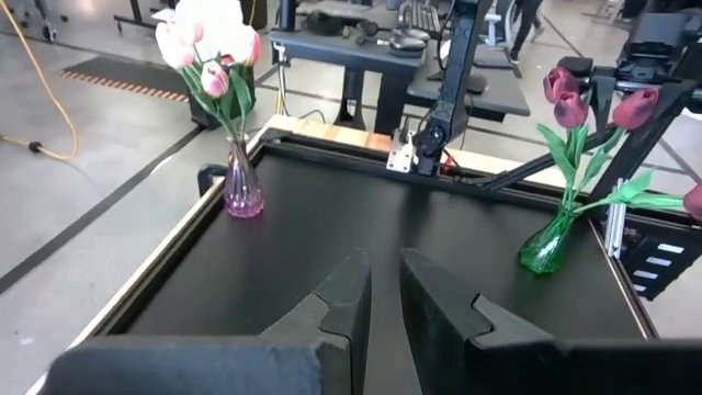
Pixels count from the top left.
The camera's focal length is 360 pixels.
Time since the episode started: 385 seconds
<question>Say whether the green vase @ (545, 247) sits closer to the lens than the point at (29, 217) does.</question>
<answer>yep</answer>
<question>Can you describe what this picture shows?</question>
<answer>A dark gripper reaches over a black work surface holding two small vases of tulips, with desks and equipment in the room behind.</answer>
<question>What's the spatial distance between the green vase @ (545, 247) and the point at (56, 80) in metres?</question>
<answer>3.62</answer>
<question>Which is closest to the camera between the point at (56, 80) and the point at (620, 200)?</question>
<answer>point at (620, 200)</answer>
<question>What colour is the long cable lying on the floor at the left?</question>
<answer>The cable is yellow-orange.</answer>
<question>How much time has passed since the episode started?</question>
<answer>385 seconds have passed since the episode started.</answer>
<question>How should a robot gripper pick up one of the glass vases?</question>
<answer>Grip it gently around its body and keep it upright so that it doesn't crack or tip over.</answer>
<question>how far away is the point at (587, 316) from the camera in this shot
(in metres)</question>
<answer>0.54</answer>
